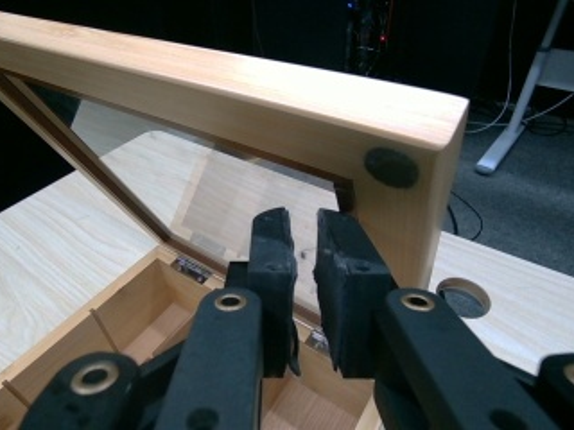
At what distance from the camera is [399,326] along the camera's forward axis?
2.57 inches

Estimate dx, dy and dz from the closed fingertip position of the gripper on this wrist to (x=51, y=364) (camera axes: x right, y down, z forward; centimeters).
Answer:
(-17.7, 10.2, 16.4)

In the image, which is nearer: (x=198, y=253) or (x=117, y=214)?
(x=198, y=253)

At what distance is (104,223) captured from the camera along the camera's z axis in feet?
1.59

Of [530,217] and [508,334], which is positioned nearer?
[508,334]

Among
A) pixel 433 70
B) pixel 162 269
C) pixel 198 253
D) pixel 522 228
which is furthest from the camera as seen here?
pixel 433 70

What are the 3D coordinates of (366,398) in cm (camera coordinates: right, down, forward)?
(5.7, 13.1, 27.9)

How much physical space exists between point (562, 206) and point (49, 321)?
5.556 feet

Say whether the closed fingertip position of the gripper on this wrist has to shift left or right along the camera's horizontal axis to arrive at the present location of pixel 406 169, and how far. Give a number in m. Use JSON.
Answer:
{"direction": "right", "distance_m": 0.020}

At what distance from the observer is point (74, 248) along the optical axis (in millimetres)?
453

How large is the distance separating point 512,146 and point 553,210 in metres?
0.45

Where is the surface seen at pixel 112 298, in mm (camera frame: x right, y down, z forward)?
(-141, 67, 307)

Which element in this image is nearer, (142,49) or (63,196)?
(142,49)

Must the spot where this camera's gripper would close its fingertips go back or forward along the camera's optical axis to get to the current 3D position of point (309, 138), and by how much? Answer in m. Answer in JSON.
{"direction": "back", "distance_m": 0.028}

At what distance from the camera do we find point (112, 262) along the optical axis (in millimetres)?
436

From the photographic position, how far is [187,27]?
1451 mm

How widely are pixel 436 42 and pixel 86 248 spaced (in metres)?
2.04

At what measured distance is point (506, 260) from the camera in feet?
1.42

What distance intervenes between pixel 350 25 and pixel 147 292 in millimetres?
1718

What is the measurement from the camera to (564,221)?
4.721 feet

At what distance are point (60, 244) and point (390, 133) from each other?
48.9cm

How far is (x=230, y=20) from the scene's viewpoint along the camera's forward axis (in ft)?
4.68

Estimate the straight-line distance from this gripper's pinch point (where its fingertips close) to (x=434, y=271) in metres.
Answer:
0.35

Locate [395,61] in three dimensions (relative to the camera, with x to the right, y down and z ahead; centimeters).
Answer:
(59.7, -84.8, 217.9)

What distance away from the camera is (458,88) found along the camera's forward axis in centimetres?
205.0

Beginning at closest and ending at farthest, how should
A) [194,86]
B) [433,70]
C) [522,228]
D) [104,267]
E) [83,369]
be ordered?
[83,369] → [194,86] → [104,267] → [522,228] → [433,70]

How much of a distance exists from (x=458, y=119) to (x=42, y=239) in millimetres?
520
